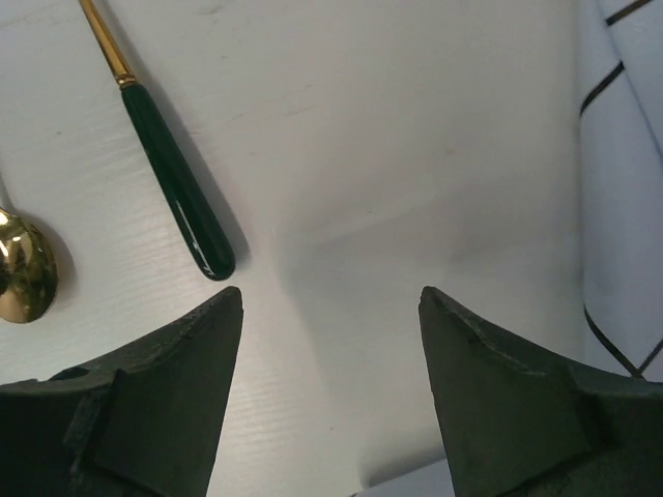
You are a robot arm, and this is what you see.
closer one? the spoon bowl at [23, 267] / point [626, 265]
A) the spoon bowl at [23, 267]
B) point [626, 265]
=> B) point [626, 265]
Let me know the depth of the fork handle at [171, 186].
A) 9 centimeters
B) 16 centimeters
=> B) 16 centimeters
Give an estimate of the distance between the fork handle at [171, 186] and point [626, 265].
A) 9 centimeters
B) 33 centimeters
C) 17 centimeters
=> C) 17 centimeters
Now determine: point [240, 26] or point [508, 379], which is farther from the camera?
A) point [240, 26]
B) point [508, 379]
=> A) point [240, 26]
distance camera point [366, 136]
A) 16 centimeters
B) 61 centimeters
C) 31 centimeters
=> A) 16 centimeters
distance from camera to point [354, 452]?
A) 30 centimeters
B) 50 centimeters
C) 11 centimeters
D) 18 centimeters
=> D) 18 centimeters
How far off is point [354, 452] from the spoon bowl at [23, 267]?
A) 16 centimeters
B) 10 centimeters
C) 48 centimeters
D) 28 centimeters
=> A) 16 centimeters
